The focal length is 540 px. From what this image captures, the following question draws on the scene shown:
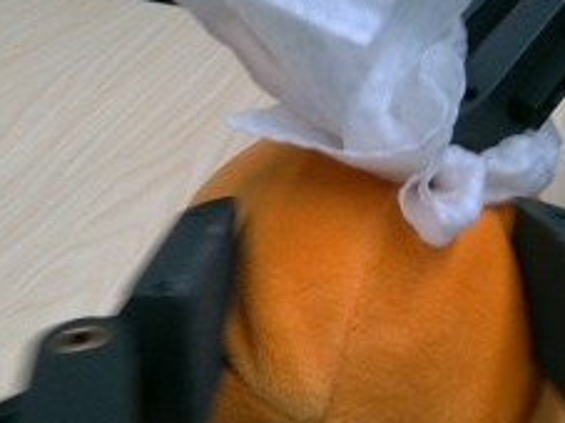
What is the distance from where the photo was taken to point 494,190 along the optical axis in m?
0.10

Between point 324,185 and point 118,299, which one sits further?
point 118,299

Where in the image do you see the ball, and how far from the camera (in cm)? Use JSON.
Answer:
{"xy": [359, 339], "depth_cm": 7.6}

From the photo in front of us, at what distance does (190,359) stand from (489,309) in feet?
0.15

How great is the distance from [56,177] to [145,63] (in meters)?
0.14

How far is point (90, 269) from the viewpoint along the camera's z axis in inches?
9.83

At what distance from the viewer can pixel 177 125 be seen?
1.121ft

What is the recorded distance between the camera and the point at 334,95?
8.4 cm

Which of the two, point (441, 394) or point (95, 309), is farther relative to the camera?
point (95, 309)

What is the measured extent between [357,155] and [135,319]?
0.138 ft

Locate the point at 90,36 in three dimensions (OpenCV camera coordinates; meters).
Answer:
(-0.152, -0.140, 0.441)

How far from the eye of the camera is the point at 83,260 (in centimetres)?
25.4

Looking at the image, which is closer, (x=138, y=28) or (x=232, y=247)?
(x=232, y=247)

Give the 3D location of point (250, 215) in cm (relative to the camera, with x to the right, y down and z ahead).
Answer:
(-0.5, 0.1, 9.4)

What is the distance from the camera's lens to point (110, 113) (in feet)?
1.16

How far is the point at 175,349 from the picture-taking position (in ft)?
0.23

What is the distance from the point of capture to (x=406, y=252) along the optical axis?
0.08 metres

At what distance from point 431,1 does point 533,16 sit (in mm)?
29
